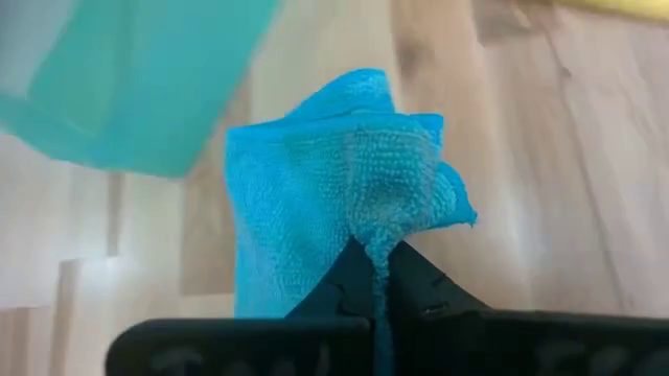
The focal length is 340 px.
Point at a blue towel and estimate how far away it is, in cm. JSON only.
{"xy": [338, 173], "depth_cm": 10.8}
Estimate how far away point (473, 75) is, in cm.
17.4
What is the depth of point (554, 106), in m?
0.161
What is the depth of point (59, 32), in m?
0.255
